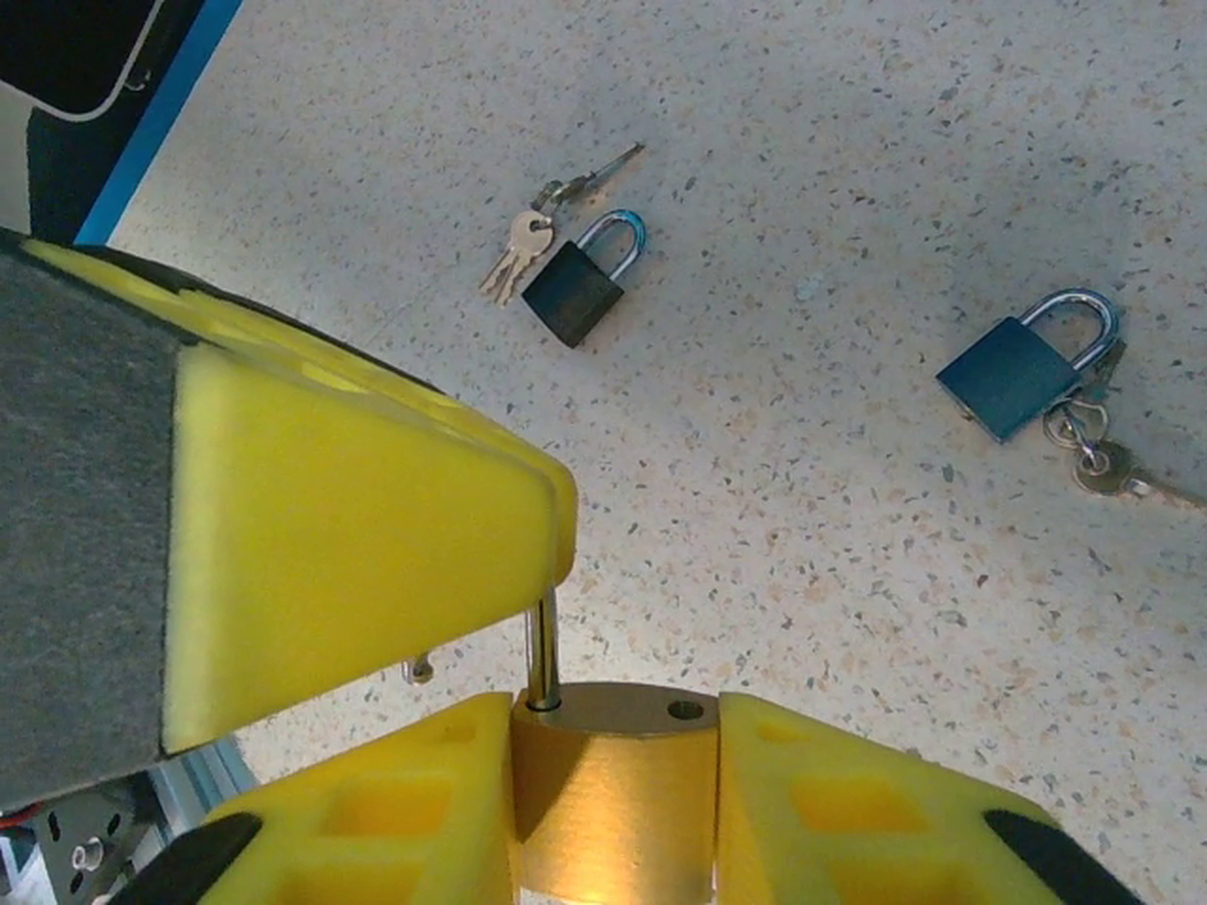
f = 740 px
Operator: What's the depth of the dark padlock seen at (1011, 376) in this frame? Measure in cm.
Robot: 18.7cm
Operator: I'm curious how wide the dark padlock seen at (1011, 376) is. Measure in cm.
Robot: 2.5cm
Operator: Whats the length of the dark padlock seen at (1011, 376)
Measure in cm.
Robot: 4.3cm
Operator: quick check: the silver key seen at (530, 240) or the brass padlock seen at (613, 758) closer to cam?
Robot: The brass padlock
